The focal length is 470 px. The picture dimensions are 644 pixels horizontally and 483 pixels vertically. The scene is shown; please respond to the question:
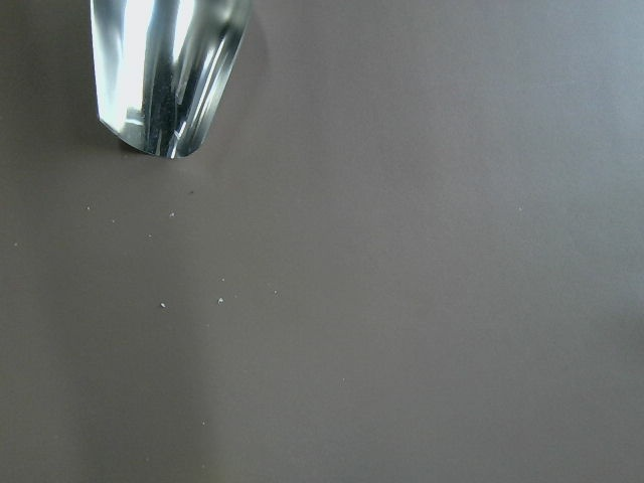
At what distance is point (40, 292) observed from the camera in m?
0.317

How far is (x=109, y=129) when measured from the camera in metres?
0.316

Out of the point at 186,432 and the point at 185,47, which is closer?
the point at 185,47

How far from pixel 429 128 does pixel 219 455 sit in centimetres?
27.3

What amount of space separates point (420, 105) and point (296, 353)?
0.195 metres

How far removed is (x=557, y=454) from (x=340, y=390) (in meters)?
0.168

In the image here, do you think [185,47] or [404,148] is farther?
[404,148]

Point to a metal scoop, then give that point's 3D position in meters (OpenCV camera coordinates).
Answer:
[166, 70], at (-0.100, -0.108, 0.297)

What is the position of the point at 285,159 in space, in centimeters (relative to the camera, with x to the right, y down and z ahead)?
(-2.6, -5.6, 32.3)

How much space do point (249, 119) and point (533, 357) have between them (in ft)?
0.869

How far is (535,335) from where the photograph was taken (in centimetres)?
33.6

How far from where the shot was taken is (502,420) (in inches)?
13.27

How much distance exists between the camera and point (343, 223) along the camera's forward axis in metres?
0.327

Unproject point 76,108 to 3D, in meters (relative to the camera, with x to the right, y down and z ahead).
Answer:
(-0.167, -0.089, 0.315)

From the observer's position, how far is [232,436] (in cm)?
32.7

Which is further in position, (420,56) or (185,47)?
(420,56)

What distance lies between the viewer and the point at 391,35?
325 mm

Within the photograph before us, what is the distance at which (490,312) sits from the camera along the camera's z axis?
1.096ft
